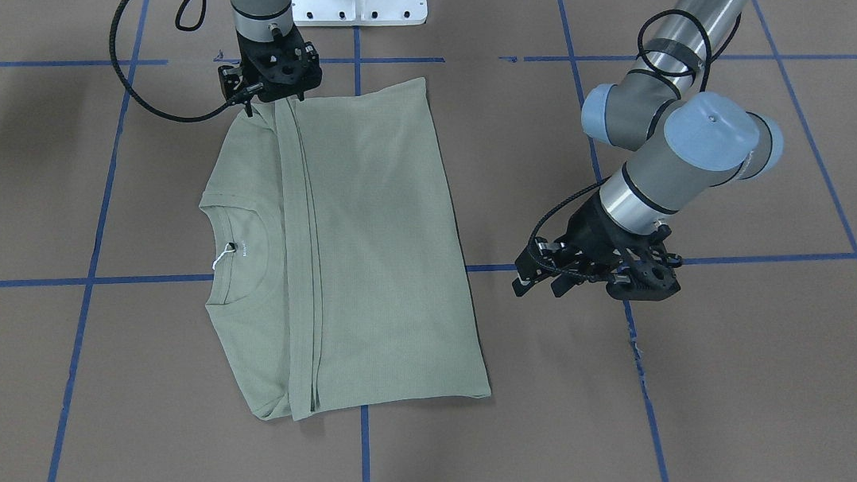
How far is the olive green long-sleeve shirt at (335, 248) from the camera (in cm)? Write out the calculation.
Real size ≈ 40.2 cm
Edges: (204, 263), (466, 233)
Size in the image = sqrt((466 - 204)^2 + (263 - 233)^2) = 264 px
Focal length ≈ 550 px
Distance = focal length * real size / size in the image = 550 * 40.2 / 264 = 83.8 cm
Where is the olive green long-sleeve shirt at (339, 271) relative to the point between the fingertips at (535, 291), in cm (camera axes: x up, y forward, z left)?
1.6, 8.1, 27.5
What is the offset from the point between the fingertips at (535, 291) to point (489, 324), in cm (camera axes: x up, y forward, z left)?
-6.0, 6.5, 5.2
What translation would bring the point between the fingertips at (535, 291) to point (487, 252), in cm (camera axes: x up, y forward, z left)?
4.2, 11.1, 4.6
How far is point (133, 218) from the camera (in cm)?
85.0
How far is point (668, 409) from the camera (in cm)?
77.1
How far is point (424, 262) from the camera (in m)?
0.838
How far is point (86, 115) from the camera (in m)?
0.925
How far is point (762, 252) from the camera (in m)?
0.880
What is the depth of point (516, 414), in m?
0.759
